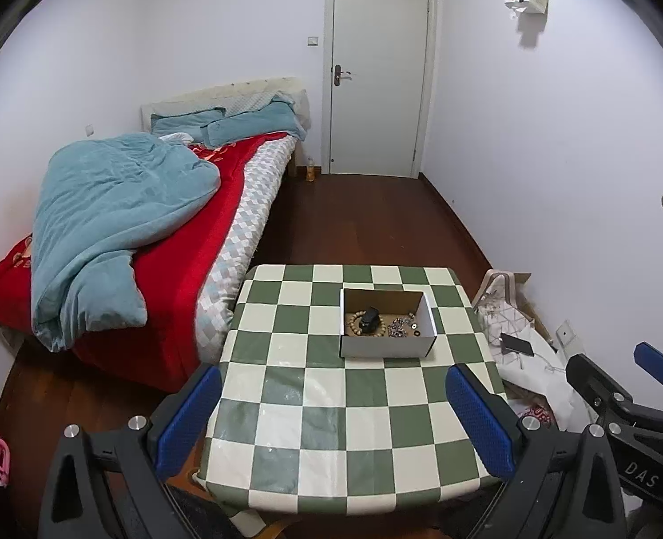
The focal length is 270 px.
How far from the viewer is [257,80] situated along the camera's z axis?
1.85m

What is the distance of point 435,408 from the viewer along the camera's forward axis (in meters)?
0.43

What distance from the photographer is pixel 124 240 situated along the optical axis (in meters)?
0.58

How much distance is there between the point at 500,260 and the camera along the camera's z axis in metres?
1.28

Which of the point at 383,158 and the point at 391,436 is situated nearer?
the point at 391,436

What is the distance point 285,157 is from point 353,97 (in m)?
1.04

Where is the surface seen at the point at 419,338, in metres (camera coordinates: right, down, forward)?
(0.163, 0.125, 0.472)

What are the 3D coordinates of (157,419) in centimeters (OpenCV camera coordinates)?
(-5.9, 4.9, 6.8)

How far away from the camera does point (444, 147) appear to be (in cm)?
190.0

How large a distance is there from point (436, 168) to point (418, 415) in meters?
2.18

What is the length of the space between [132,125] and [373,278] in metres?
2.77

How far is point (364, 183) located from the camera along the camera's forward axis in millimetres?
2375

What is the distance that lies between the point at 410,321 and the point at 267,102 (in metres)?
2.16

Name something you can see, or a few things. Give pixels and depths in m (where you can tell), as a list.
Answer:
- small dark ring (417,334)
- bed (161,249): 0.675 m
- shut door (379,76): 1.890 m
- green-and-cream checked table (330,428): 0.403 m
- white cardboard box (387,346): 0.488 m
- wooden bead bracelet (356,329)

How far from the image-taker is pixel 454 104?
5.275ft

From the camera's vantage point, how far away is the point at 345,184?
91.53 inches

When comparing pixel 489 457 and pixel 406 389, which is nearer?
pixel 489 457

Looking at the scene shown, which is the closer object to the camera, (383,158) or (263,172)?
(263,172)
